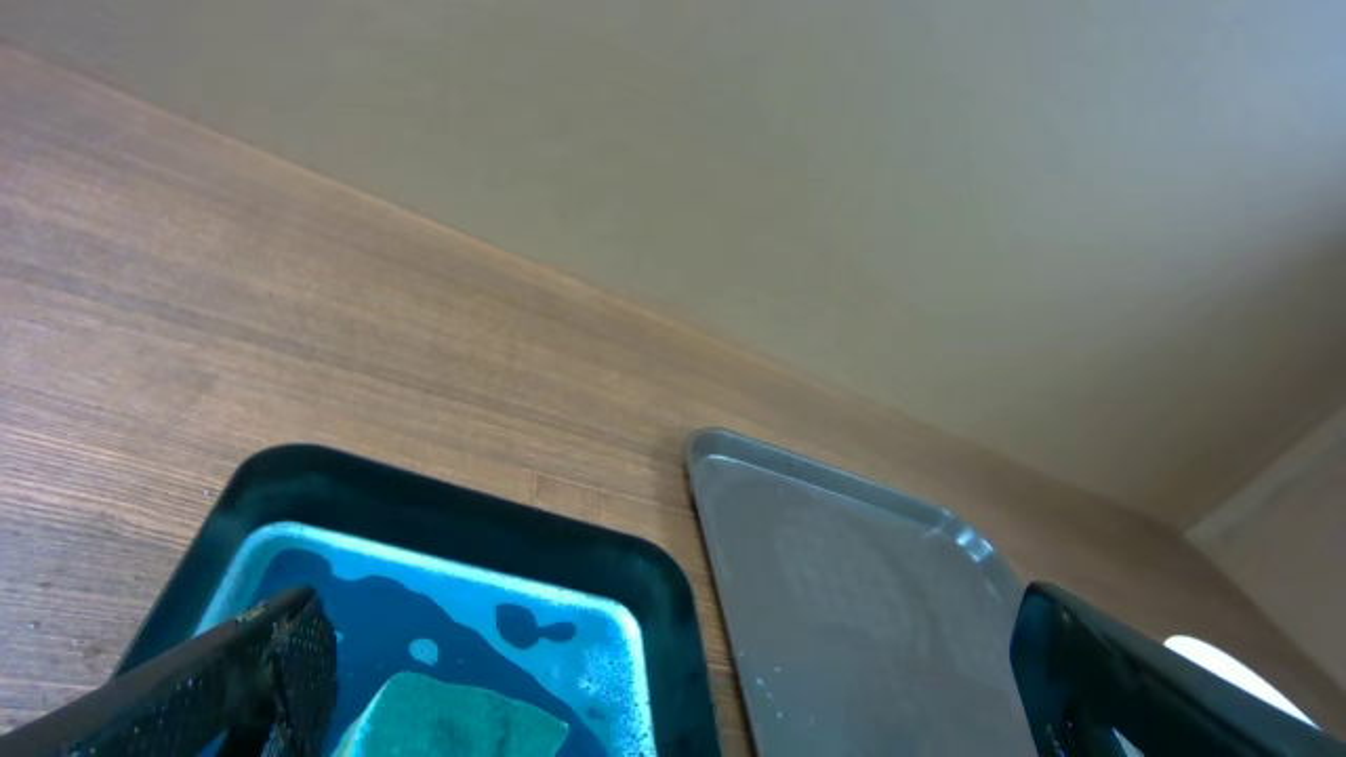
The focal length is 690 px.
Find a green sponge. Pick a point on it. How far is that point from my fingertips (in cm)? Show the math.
Where the fingertips would meet: pixel (667, 621), depth ≈ 9.5 cm
Green sponge: pixel (427, 718), depth ≈ 21.4 cm
Ahead = object depth − fingertip depth = 21.4 − 9.5 = 11.9 cm
Right of the fingertips ≈ -7.7 cm
Down from the fingertips ≈ 7.3 cm
Distance = √(ahead² + right² + down²) = √(11.9² + (-7.7)² + 7.3²) = 15.9 cm
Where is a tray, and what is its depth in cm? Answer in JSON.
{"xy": [493, 596], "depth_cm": 29.9}
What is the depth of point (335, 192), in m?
0.53
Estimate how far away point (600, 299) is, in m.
0.61
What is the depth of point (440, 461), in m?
0.35
